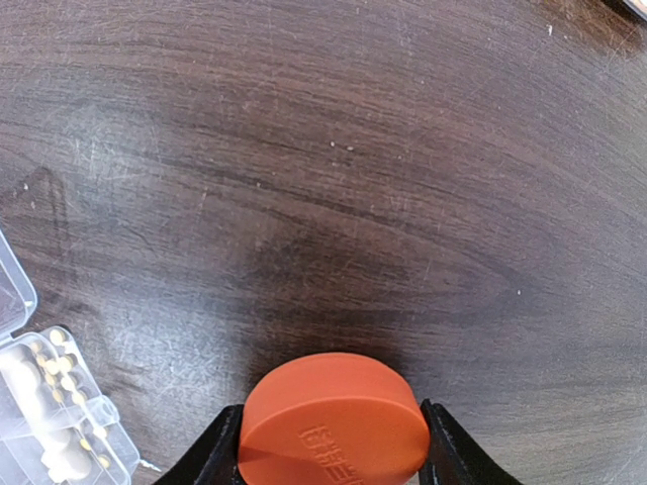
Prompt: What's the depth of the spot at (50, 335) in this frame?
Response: Close to 9.2 cm.

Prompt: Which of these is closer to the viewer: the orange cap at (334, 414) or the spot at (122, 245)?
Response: I'd say the orange cap at (334, 414).

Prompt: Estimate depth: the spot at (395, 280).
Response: About 10.2 cm.

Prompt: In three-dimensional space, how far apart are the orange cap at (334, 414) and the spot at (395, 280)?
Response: My estimate is 4.6 cm.

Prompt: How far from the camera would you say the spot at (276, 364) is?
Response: Approximately 10.0 cm.

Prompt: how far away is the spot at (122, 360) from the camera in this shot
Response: Maybe 9.6 cm.

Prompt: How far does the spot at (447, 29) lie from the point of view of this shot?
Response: Close to 9.8 cm.

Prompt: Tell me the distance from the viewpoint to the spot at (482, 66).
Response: 10.0 cm.

